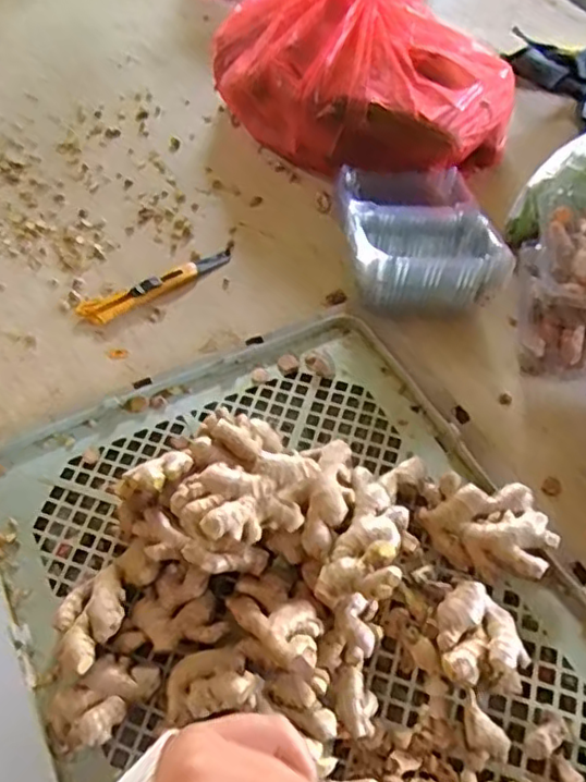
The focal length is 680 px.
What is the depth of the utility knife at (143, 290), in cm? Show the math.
Opposite edges: (78, 317), (230, 260)
Actual span parallel to the image plane ≈ 18.0 cm
Span in the image = √((230 - 78)² + (317 - 260)²) = 162 px
Distance from the camera = focal length × actual span / span in the image = 680 × 18.0 / 162 = 75.6 cm
